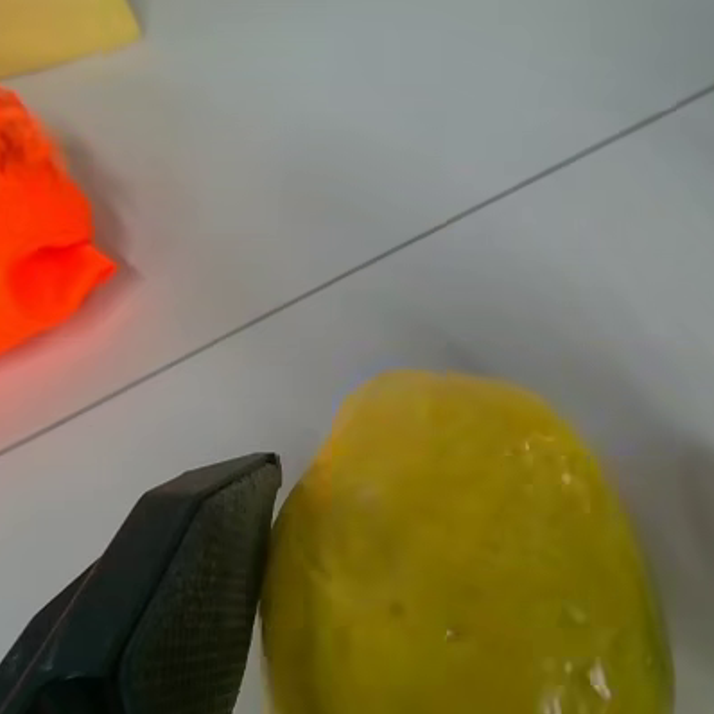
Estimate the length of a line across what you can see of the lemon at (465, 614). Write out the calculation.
Real span ≈ 4.6 cm
Edge pixels: (262, 614), (659, 614)
Apparent span = 659 − 262 = 397 px
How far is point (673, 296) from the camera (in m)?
0.151
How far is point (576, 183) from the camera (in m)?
0.176
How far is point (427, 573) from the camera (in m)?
0.075
